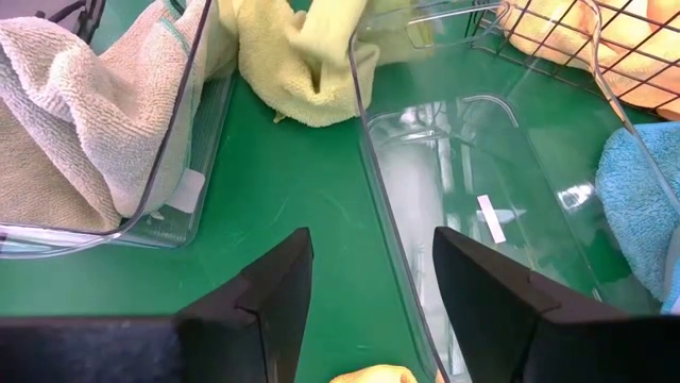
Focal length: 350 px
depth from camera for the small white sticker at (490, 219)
29.0 centimetres
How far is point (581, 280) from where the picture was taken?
27.2 centimetres
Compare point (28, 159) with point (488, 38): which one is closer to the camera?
point (28, 159)
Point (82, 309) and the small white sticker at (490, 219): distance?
33.6 centimetres
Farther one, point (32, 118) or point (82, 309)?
point (82, 309)
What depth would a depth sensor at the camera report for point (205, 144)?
30.6 centimetres
